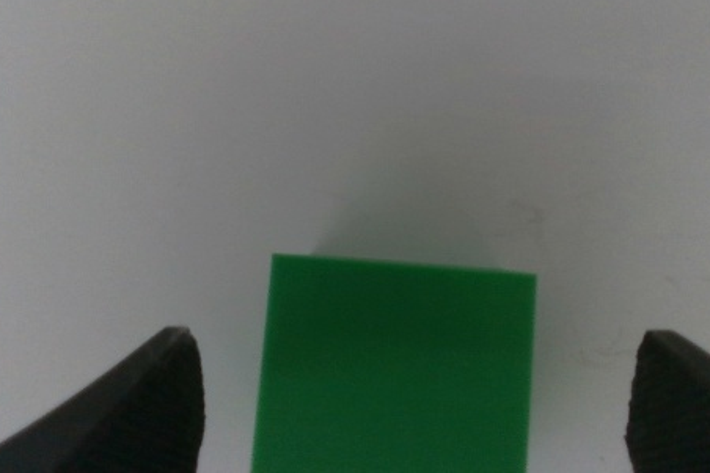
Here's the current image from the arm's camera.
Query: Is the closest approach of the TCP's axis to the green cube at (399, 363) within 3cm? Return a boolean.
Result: true
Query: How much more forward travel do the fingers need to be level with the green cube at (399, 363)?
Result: 2cm more.
